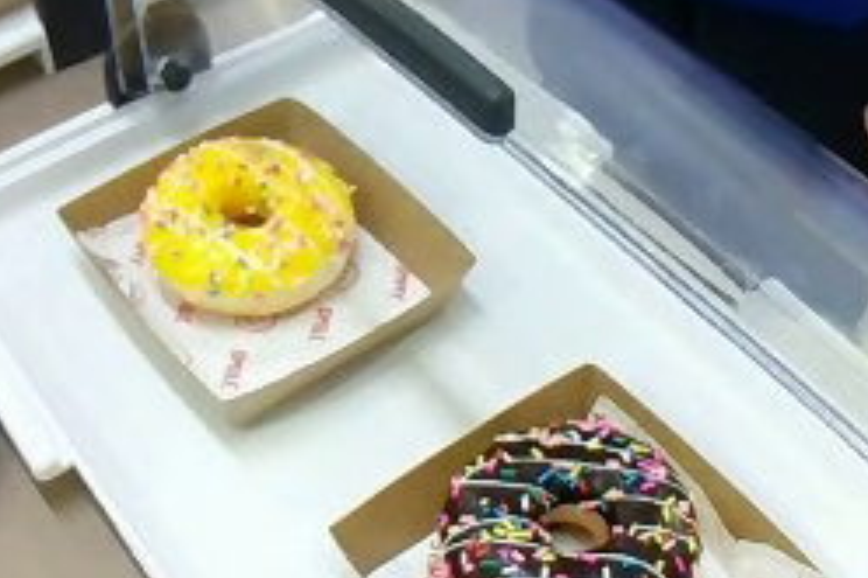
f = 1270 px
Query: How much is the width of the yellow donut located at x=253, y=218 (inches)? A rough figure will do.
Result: 4 in wide.
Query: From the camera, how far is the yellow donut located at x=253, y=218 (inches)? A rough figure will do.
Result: Somewhere near 22 in.
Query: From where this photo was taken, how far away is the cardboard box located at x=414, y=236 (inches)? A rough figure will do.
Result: It's about 22 in away.
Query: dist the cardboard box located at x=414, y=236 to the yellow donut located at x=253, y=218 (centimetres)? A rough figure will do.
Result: My estimate is 7 cm.
